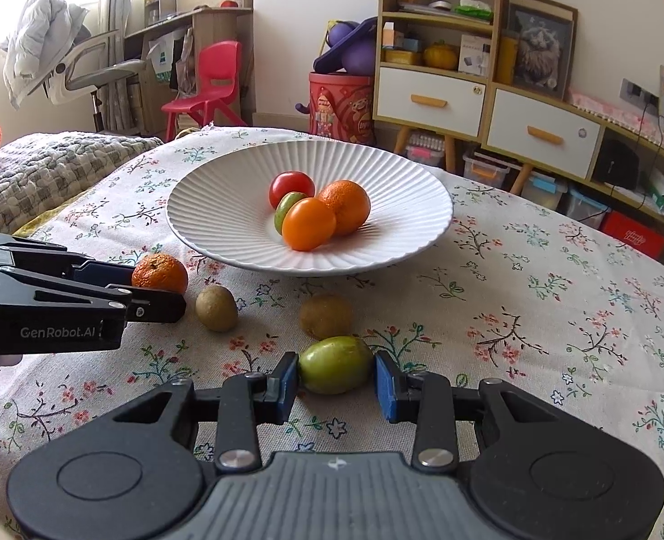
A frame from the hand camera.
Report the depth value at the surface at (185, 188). Roughly 241 millimetres from the viewpoint.
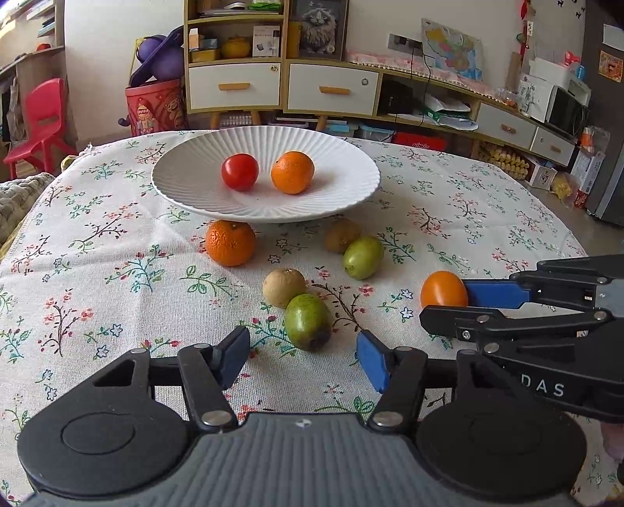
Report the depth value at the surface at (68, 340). Roughly 141 millimetres from the viewpoint.
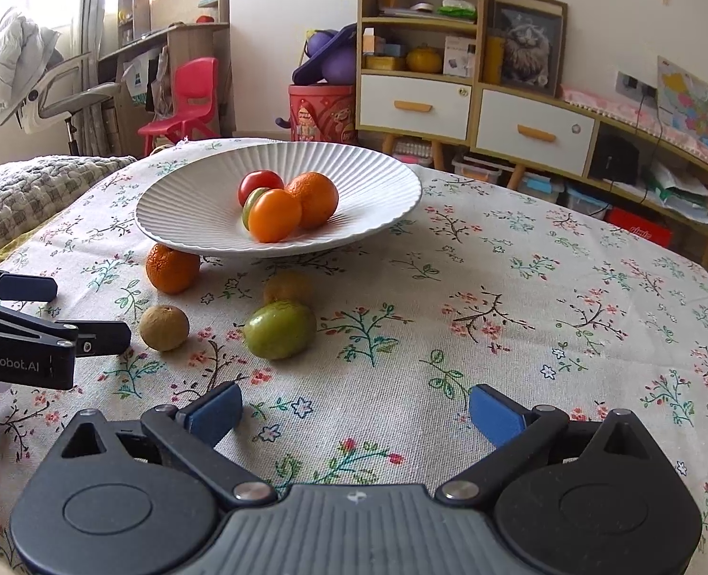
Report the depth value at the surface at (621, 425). Roughly 68 millimetres from the viewpoint.
